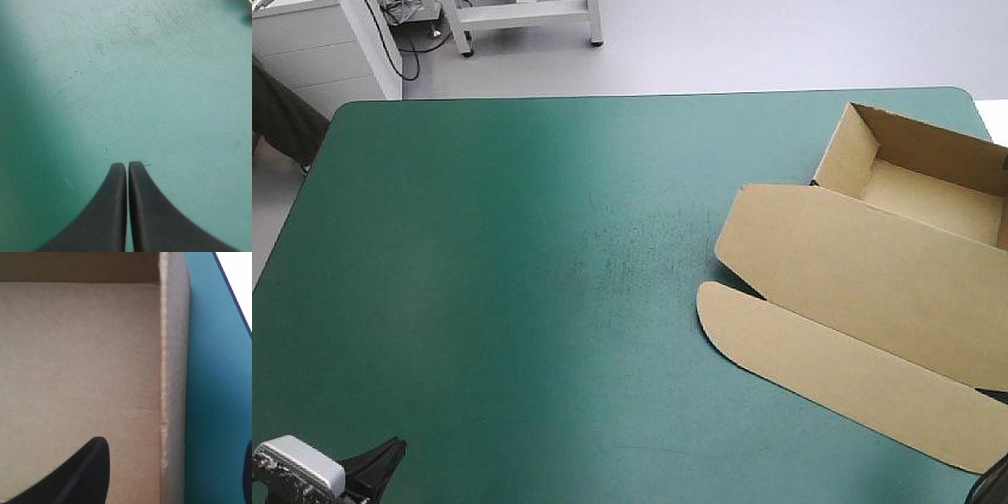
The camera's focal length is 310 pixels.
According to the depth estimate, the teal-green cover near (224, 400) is 9.0 inches from the camera.
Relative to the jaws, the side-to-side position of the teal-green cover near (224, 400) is 1.4 inches right.
